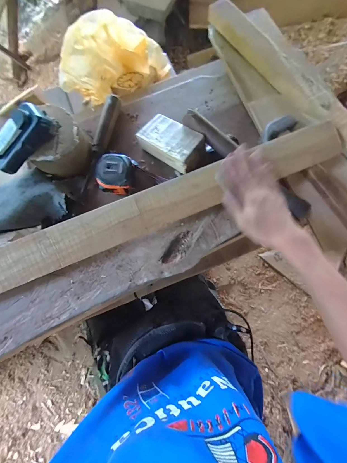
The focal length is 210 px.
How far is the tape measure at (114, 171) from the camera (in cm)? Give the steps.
Opposite edges: (96, 165), (138, 165)
True size ~ 7.3 cm
Apparent size = 138 - 96 = 42 px
Distance from the camera = focal length * true size / apparent size = 210 * 7.3 / 42 = 36.5 cm
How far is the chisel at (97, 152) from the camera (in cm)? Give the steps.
Opposite edges: (115, 95), (80, 201)
True size ~ 20.4 cm
Apparent size = sqrt((115 - 80)**2 + (201 - 95)**2) = 112 px
Distance from the camera = focal length * true size / apparent size = 210 * 20.4 / 112 = 38.2 cm
